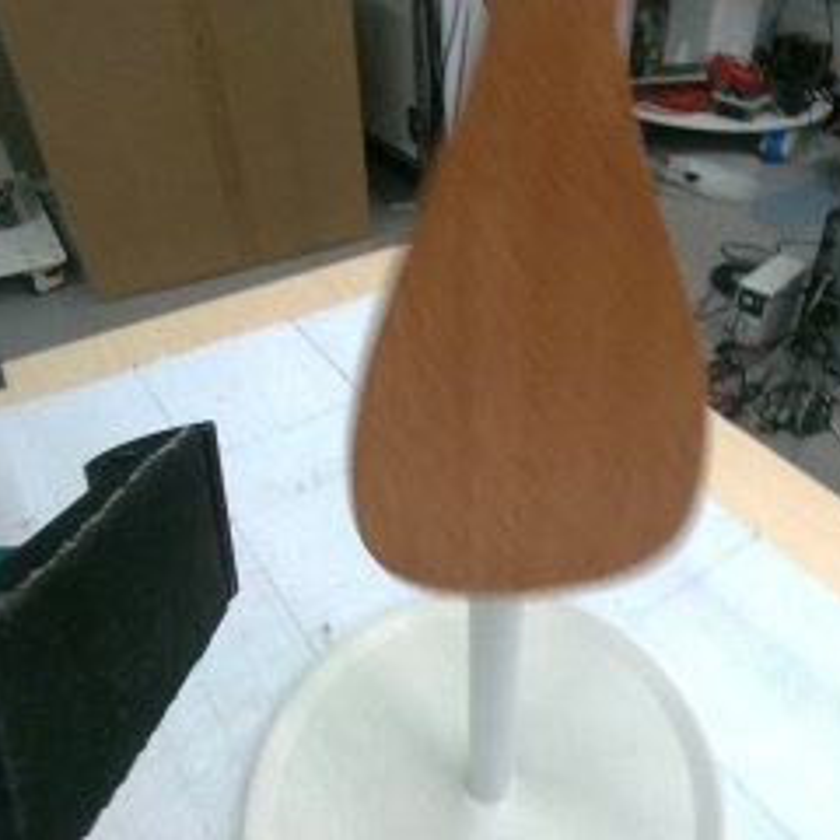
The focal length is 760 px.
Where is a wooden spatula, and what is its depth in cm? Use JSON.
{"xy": [530, 425], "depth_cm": 15.3}
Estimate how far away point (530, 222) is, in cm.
12.7
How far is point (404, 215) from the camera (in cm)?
227.6
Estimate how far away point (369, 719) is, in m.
0.357
